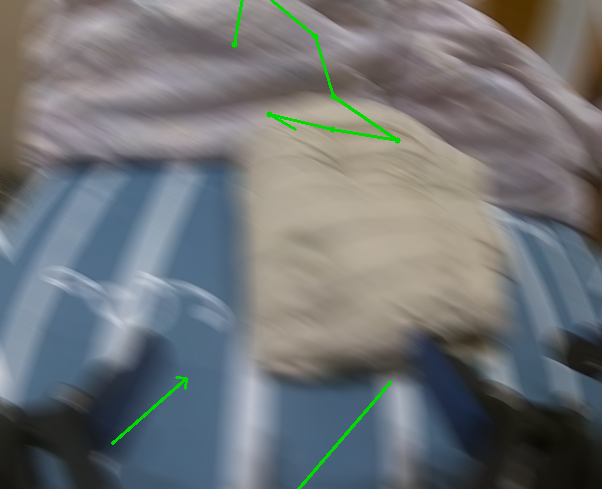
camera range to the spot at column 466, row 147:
41.4 cm.
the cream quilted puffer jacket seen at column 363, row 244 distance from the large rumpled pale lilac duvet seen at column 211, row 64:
32.5 cm.
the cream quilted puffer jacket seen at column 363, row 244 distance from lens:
22.9 cm.
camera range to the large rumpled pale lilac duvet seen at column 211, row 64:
34.9 cm.
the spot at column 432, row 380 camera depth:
8.8 cm.
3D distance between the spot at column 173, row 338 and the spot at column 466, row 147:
48.5 cm.
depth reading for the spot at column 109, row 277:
27.8 cm.
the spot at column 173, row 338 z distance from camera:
24.7 cm.
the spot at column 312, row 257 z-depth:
23.3 cm.
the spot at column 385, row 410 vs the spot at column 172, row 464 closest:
The spot at column 172, row 464.
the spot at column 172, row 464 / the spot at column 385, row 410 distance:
18.4 cm.
